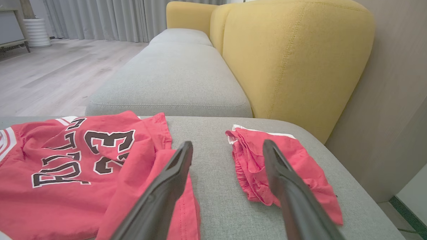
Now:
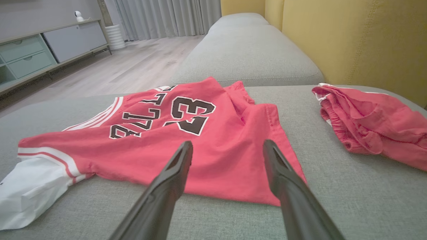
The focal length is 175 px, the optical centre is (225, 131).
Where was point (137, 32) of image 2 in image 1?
[67, 30]
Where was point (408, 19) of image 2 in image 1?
[313, 66]
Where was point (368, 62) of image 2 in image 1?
[284, 98]
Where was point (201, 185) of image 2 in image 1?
out of view
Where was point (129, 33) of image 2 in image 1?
[57, 29]
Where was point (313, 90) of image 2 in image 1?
[226, 132]
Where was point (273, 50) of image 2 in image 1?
[207, 76]
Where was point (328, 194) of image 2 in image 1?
out of view
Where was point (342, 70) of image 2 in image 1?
[264, 103]
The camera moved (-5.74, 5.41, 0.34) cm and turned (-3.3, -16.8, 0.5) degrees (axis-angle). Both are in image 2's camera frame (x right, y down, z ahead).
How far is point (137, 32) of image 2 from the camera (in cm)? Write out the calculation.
Match in image 1: (67, 30)
Lens distortion: too large to triangulate
Estimated depth ≈ 346.7 cm
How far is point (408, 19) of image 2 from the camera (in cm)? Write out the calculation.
Match in image 1: (313, 66)
Lens distortion: too large to triangulate
Estimated depth ≈ 39.3 cm
